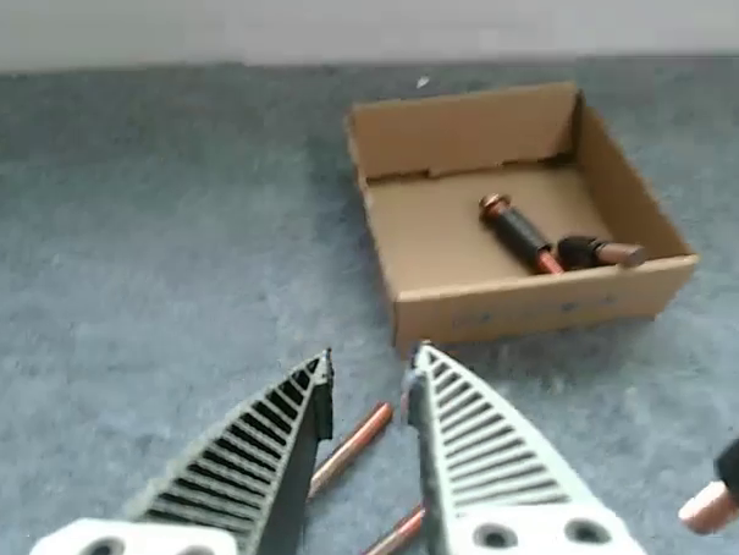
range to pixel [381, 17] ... 449 mm
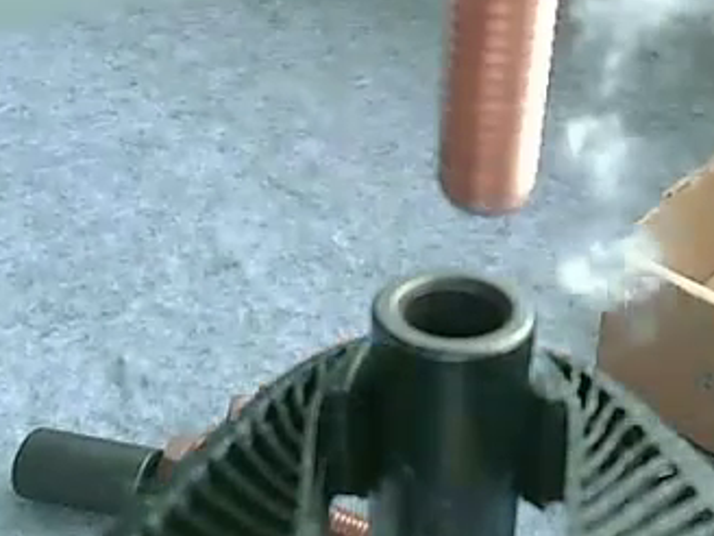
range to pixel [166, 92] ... 453 mm
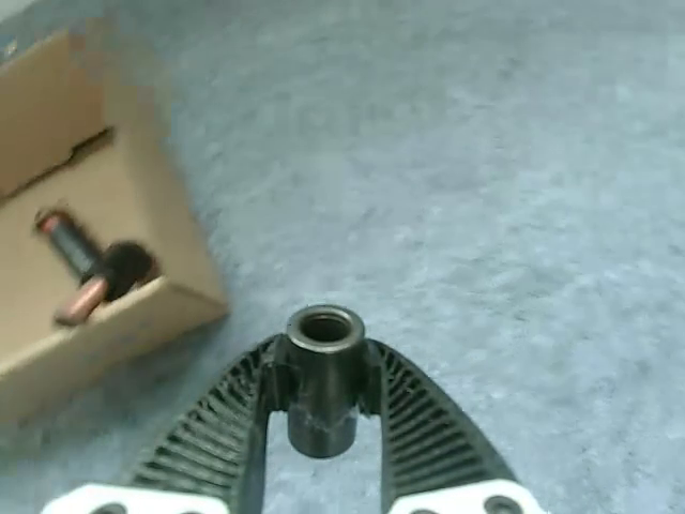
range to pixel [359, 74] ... 247 mm
